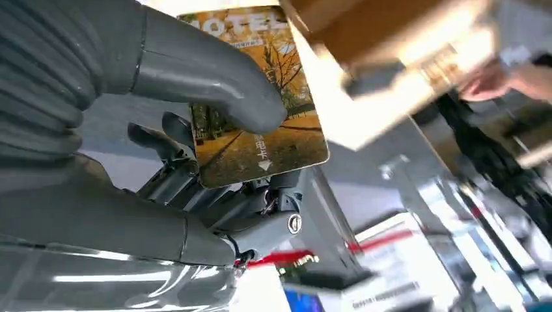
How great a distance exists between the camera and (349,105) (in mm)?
463

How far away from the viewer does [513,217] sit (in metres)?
1.444

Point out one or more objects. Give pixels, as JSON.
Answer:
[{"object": "card", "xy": [294, 141]}]

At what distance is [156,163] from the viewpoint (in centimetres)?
177.4
